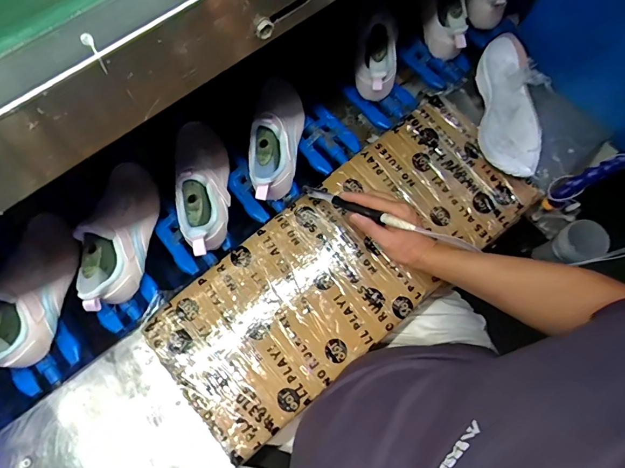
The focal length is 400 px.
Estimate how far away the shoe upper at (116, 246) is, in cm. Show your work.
Edge pixels: (131, 162), (93, 311)
Real size ≈ 22.9 cm
Size in the image = √((131 − 93)² + (311 − 162)²) = 154 px
Distance from the camera = focal length × real size ÷ size in the image = 400 × 22.9 ÷ 154 = 59.5 cm
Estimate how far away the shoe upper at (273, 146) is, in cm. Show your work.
Edge pixels: (286, 80), (262, 200)
Real size ≈ 19.6 cm
Size in the image = √((286 − 262)² + (200 − 80)²) = 122 px
Distance from the camera = focal length × real size ÷ size in the image = 400 × 19.6 ÷ 122 = 64.3 cm
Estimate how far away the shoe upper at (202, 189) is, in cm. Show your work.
Edge pixels: (203, 123), (202, 255)
Real size ≈ 20.5 cm
Size in the image = √((203 − 202)² + (255 − 123)²) = 132 px
Distance from the camera = focal length × real size ÷ size in the image = 400 × 20.5 ÷ 132 = 62.1 cm
